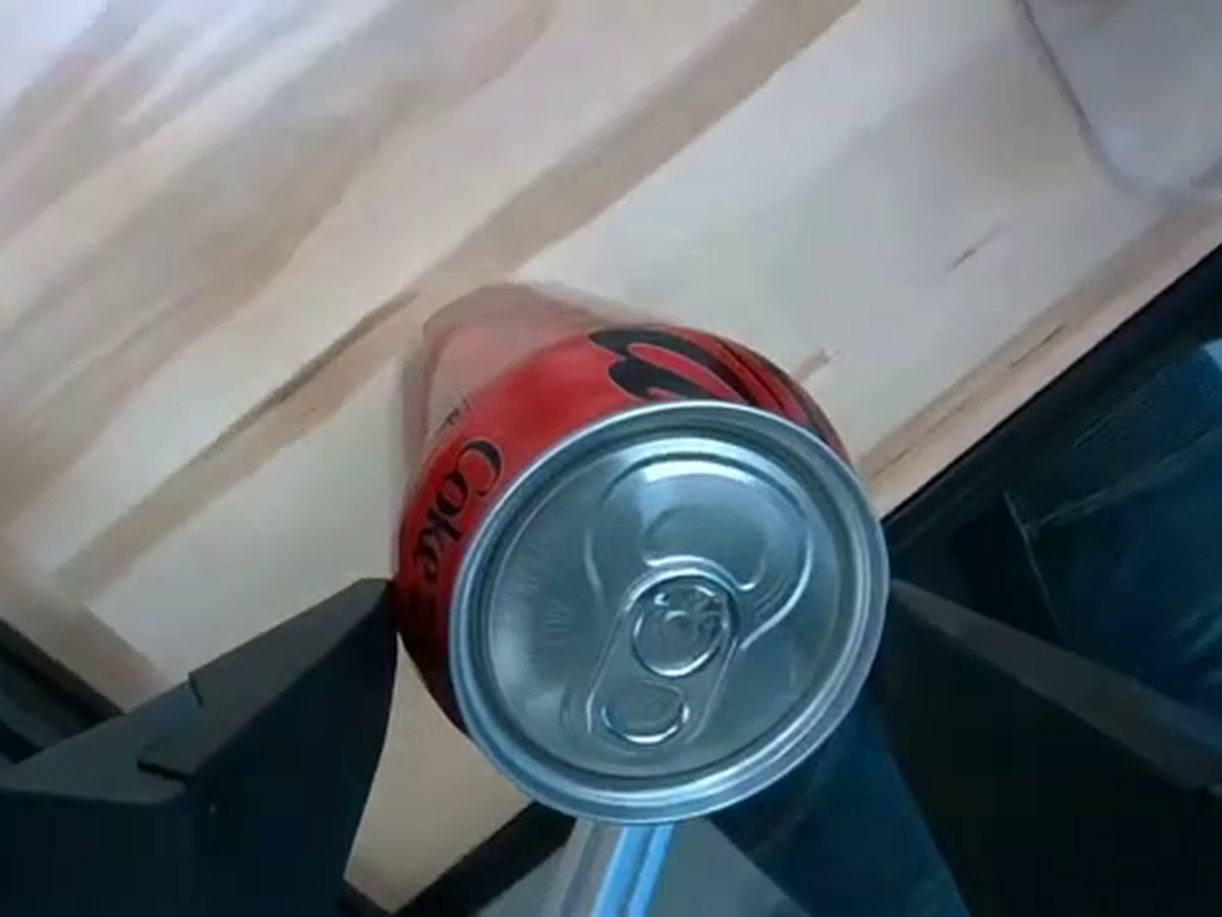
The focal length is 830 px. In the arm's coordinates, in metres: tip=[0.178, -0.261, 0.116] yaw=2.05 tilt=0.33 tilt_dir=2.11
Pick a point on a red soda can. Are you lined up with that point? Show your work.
Red soda can: pixel (670, 625)
Spot straight below the gripper: (629, 611)
Offset right in the image ≈ -0.003 m
Offset up in the image ≈ 0.007 m
Image right, in the arm's axes = (cos(yaw), sin(yaw)) = (cos(2.05), sin(2.05)) = (-0.461, 0.887)
Image up, in the arm's axes = (-sin(yaw), cos(yaw)) = (-0.887, -0.461)
Move = offset right × image right + offset up × image up = -0.003 × (-0.461, 0.887) + 0.007 × (-0.887, -0.461) = (-0.005, -0.006) m
New position = tip + move = (0.178, -0.261) + (-0.005, -0.006) = (0.173, -0.267) m
Distance to move = √((-0.005)² + (-0.006)²) = 0.008 m
Lined up (within 0.02 m)? 0.008 < 0.02, so yes
